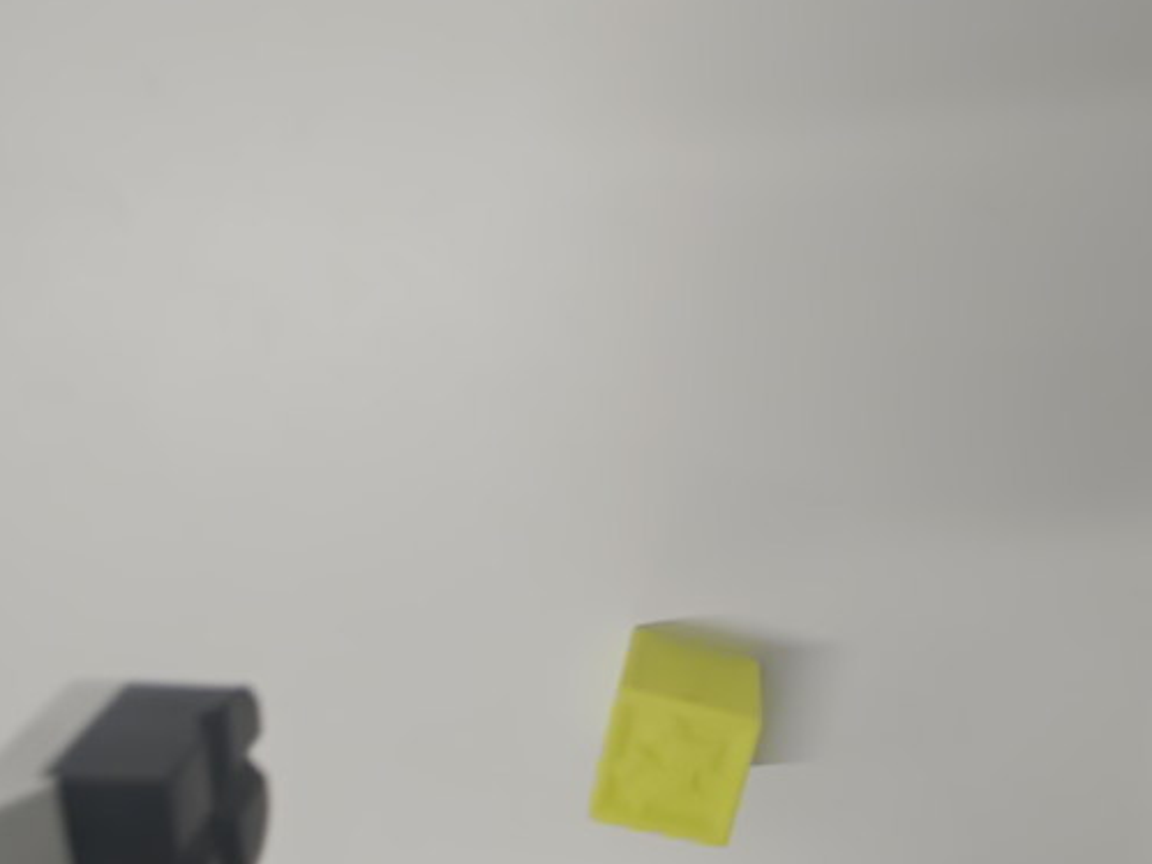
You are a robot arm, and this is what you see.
Query: Estimate the physical length of the small yellow cube at (677, 738) from the picture. Use meters. Answer in JSON.
Result: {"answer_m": 0.081}
Query: how wide the small yellow cube at (677, 738) is (meters)? Answer in JSON.
Result: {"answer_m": 0.057}
Query: What depth does the camera see the small yellow cube at (677, 738) at (meters)? Answer in JSON.
Result: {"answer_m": 0.430}
